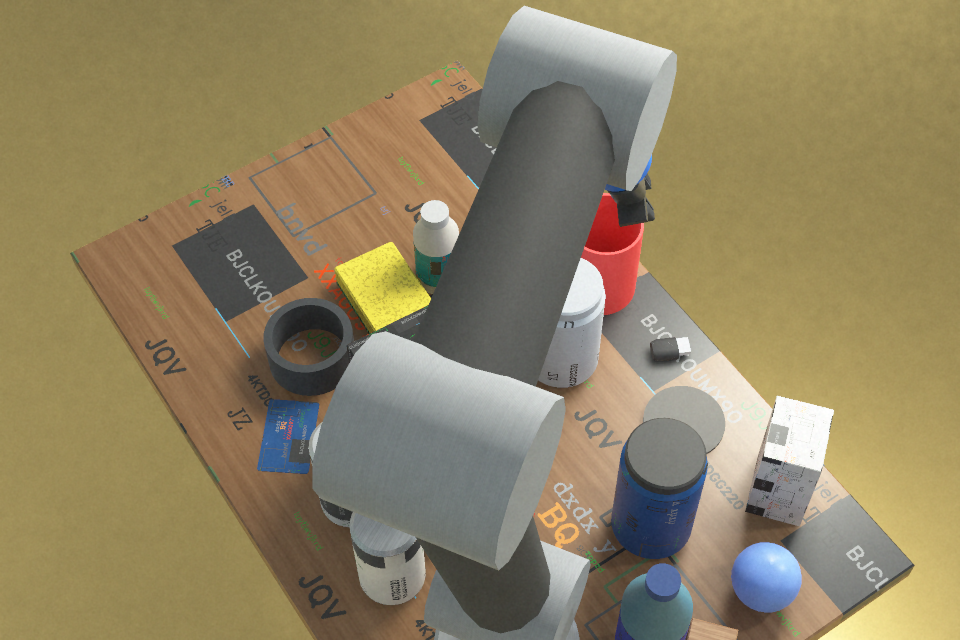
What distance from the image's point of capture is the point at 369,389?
0.809m

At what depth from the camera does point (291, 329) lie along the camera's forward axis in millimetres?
1595

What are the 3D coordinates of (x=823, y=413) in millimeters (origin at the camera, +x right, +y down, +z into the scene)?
(332, 90, 1409)

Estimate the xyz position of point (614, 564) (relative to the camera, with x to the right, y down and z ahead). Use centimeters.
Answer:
(13.4, 24.4, 145.3)

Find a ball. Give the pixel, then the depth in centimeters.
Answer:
[766,577], 137.6 centimeters

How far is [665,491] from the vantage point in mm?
1333

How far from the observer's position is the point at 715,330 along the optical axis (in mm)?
2697

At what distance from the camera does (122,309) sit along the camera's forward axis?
1.626m

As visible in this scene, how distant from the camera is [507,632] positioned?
122.5cm

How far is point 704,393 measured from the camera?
155.6cm

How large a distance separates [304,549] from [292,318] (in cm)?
26.1

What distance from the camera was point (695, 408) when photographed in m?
1.546

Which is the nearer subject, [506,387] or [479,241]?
[506,387]

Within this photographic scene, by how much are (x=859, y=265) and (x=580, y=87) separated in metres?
1.888

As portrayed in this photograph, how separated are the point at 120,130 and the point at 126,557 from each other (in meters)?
0.954

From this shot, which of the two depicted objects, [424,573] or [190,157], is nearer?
[424,573]

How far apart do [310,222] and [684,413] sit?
488 mm

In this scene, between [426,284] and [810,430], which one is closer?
[810,430]
